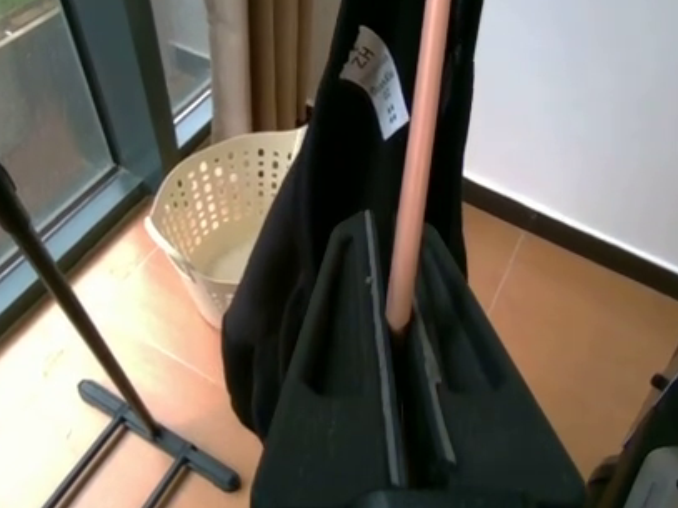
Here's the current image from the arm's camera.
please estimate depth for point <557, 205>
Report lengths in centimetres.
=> 151
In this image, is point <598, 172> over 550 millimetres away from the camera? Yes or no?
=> yes
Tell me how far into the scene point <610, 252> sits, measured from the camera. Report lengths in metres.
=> 1.49
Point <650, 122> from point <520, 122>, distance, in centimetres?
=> 30
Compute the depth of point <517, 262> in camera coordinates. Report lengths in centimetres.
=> 153
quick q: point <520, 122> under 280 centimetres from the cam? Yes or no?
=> yes
